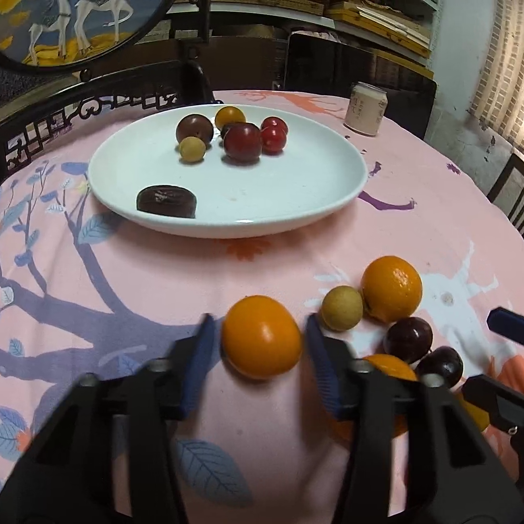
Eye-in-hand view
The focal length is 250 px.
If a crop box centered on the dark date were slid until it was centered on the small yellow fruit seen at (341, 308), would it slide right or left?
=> right
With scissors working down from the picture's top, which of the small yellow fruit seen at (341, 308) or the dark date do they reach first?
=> the dark date
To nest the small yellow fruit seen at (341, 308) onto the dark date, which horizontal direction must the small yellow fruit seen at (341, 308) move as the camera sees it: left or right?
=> left
